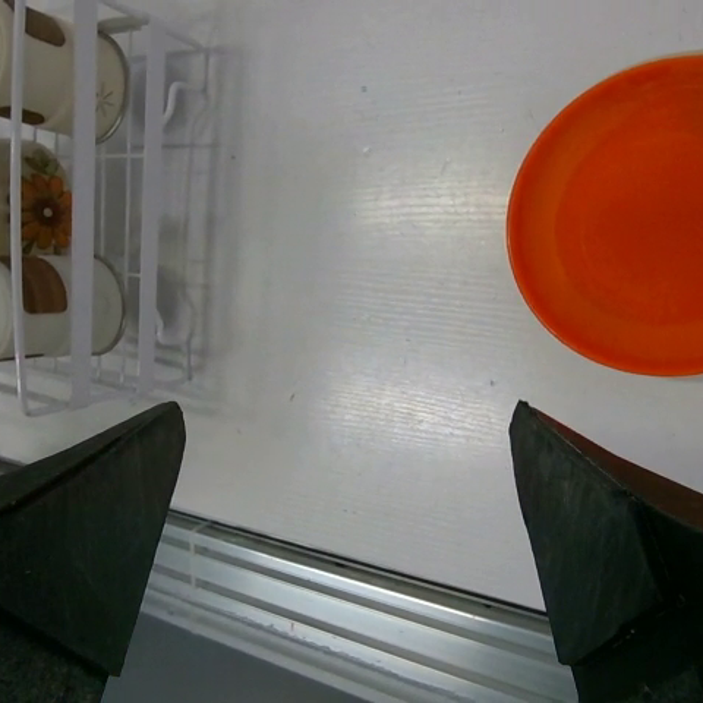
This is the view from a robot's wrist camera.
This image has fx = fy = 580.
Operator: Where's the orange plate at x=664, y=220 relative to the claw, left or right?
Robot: Right.
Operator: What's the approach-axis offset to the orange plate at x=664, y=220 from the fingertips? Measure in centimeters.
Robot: ~15.6 cm.
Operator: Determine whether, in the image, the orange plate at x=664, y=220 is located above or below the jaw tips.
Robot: Above.
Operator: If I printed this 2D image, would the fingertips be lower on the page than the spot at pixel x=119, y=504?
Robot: No.
